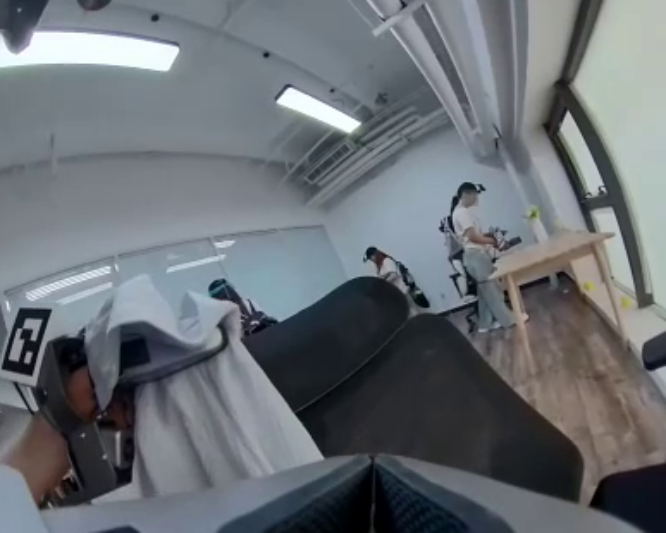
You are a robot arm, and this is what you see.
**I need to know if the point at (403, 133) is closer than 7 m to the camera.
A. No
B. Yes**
B. Yes

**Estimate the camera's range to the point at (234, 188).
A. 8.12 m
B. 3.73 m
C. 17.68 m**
B. 3.73 m

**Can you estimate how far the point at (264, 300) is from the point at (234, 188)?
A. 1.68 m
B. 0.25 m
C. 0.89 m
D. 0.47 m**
A. 1.68 m

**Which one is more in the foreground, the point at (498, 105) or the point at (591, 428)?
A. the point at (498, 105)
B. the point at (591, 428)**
B. the point at (591, 428)

